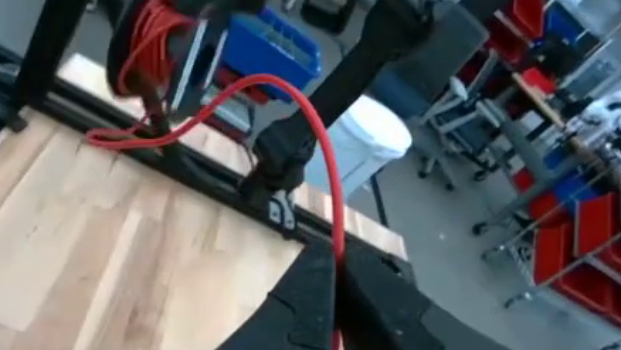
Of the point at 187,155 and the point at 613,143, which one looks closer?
the point at 187,155

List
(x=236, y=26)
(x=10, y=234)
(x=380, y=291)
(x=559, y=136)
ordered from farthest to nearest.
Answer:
(x=559, y=136), (x=236, y=26), (x=10, y=234), (x=380, y=291)

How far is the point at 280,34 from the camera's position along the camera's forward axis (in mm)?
2251

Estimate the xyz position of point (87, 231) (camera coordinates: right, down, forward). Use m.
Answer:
(-0.271, 0.069, 0.544)

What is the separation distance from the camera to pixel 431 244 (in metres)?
2.997

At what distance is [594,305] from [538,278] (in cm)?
44.7

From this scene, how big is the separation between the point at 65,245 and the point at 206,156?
294 mm

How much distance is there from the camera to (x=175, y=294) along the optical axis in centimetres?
56.4

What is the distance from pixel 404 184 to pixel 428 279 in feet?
3.043

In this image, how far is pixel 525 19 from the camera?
14.562 feet

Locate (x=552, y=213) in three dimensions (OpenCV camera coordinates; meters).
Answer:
(1.702, 0.271, 3.290)

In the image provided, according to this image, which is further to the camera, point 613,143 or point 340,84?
point 613,143

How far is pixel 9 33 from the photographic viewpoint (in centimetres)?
180.6

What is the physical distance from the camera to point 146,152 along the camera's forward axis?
0.686 meters

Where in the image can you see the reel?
(156, 38)

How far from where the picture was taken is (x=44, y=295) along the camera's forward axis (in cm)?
46.0

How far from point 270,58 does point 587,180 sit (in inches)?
97.52

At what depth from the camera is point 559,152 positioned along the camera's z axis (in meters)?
3.559
